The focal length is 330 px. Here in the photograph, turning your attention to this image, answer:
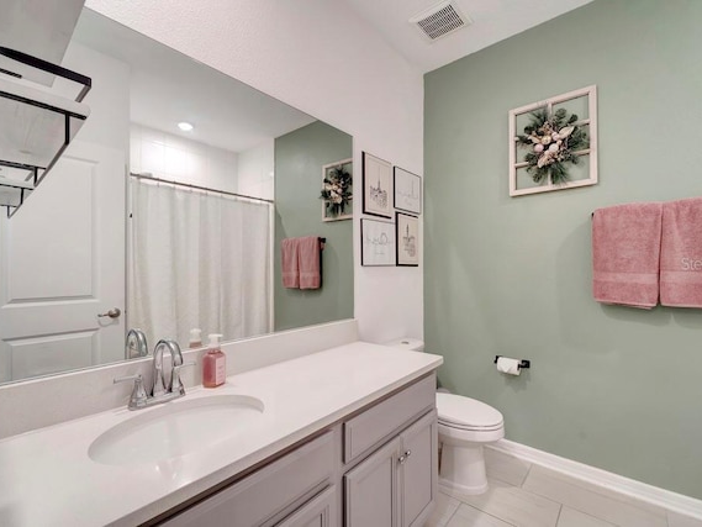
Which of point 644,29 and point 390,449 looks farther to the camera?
point 644,29

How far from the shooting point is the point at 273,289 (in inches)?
60.7

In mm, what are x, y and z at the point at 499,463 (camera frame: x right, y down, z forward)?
(922, 1243, 2051)

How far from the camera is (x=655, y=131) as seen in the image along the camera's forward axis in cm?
170

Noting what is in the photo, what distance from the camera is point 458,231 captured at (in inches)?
94.5

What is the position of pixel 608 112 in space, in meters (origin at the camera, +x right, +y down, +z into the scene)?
(1.44, -0.84, 1.83)

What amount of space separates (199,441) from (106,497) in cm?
41

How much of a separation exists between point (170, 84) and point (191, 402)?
43.5 inches

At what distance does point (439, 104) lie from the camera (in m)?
2.50

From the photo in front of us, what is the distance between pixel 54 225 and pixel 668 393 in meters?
2.66

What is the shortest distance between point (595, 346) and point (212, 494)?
2.04 meters

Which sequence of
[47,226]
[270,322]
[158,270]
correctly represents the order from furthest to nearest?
[270,322] > [158,270] > [47,226]

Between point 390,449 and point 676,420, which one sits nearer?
point 390,449

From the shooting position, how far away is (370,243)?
2037 millimetres

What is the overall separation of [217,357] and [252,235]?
55cm

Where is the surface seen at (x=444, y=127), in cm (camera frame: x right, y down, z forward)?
(70, -101, 247)

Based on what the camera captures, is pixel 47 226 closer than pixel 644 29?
Yes

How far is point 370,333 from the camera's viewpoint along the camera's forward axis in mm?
2038

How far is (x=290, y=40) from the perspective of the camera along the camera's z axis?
1.59m

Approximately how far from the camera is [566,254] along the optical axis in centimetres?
196

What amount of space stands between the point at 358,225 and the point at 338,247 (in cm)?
22

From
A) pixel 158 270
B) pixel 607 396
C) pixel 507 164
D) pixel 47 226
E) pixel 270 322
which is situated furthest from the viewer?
pixel 507 164

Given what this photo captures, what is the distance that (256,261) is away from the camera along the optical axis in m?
1.50
